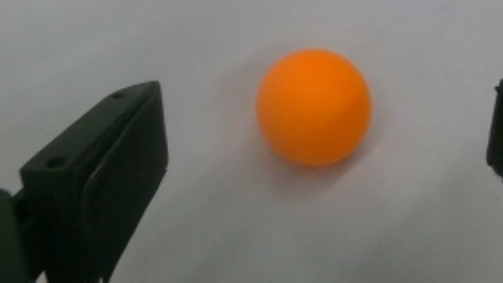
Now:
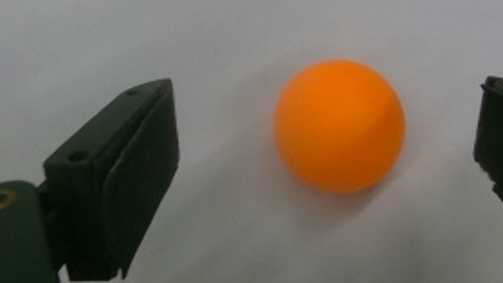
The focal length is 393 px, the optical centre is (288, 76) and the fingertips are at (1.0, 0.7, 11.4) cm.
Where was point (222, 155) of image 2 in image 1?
[209, 141]
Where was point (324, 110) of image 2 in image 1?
[301, 95]
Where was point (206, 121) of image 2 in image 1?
[193, 110]
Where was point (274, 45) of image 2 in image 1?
[256, 39]
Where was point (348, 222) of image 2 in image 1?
[324, 191]
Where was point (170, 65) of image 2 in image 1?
[159, 58]
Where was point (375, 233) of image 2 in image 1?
[349, 201]
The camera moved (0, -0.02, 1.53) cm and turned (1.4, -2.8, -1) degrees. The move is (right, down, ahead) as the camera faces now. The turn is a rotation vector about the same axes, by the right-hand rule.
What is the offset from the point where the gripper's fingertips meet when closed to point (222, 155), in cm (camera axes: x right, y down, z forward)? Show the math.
Same point in image 1: (209, 141)
Lens distortion: small
Without the rotation = (209, 141) rotated by (-1.4, 2.8, 1) degrees = (227, 149)
Shift in y = 149 - 155 = -6 px, too small to triangulate
Estimated depth ~ 13.3 cm
Right of the camera = (x - centre x) * depth / focal length = (222 - 288) * 13.3 / 393 = -2.2 cm
Down from the camera = (y - centre y) * depth / focal length = (155 - 76) * 13.3 / 393 = 2.7 cm
From the fingertips = (right, down, depth) - fingertips = (-2.2, 2.7, 13.3) - (1.0, 0.7, 11.4) = (-3.2, 2.0, 1.9) cm
Between the fingers? no
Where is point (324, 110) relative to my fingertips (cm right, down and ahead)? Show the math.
Same point in image 1: (301, 95)
Lens distortion: small
Without the rotation = (301, 95) rotated by (-1.4, 2.8, 1) degrees = (320, 105)
Shift in y = 105 - 110 = -5 px, too small to triangulate
Estimated depth ~ 10.6 cm
Right of the camera = (x - centre x) * depth / focal length = (324 - 288) * 10.6 / 393 = 1.0 cm
Down from the camera = (y - centre y) * depth / focal length = (110 - 76) * 10.6 / 393 = 0.9 cm
From the fingertips = (right, down, depth) - fingertips = (1.0, 0.9, 10.6) - (1.0, 0.7, 11.4) = (0.0, 0.2, -0.8) cm
Between the fingers? yes
